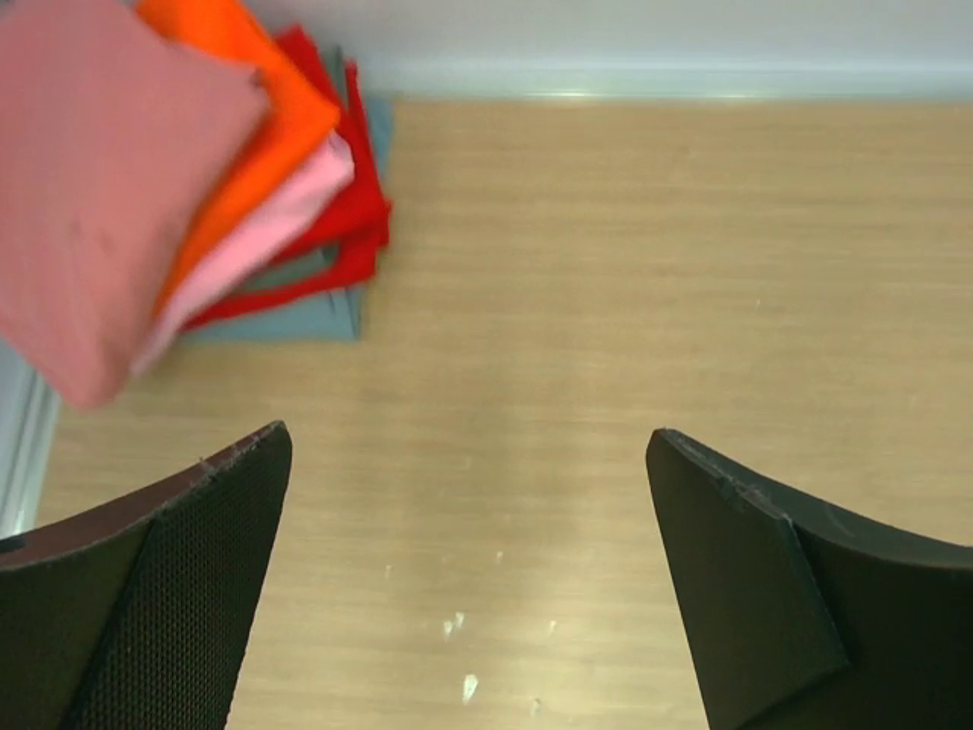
the cloth at (285, 213) forward distance from tips along the approach axis (inches) = 9.6
the orange t-shirt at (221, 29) left-right offset from the fingertips (inches; positive means right) = -6.8
the orange t-shirt forward offset from the gripper tips along the approach axis (inches) = 13.8
left or right from the fingertips to the cloth at (285, 213) = left
